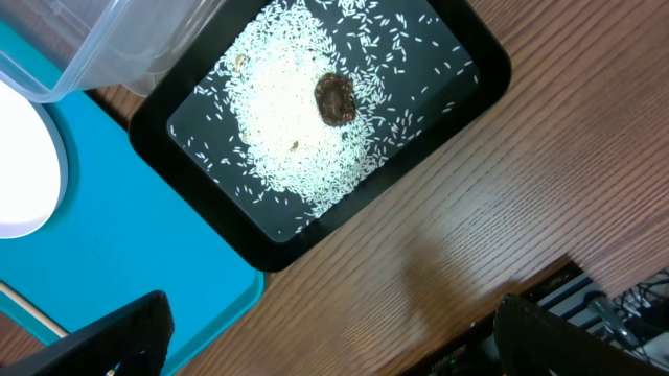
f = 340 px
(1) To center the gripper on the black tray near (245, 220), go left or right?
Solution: left
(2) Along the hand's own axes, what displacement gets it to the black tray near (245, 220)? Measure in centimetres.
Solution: 8.9 to the left / 10.2 down / 22.5 forward
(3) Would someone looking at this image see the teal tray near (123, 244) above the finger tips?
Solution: Yes
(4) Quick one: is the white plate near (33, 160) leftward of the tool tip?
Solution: Yes
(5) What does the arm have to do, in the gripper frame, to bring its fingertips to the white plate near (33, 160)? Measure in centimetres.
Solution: 30.8 to the left / 4.8 down / 25.2 forward
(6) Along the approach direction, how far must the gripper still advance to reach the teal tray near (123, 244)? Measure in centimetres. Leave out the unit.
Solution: 24.1
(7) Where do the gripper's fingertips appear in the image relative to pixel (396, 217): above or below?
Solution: Below
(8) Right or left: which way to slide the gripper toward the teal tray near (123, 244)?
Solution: left
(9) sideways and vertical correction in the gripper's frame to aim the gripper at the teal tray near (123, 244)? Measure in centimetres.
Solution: 23.3 to the left / 14.4 down
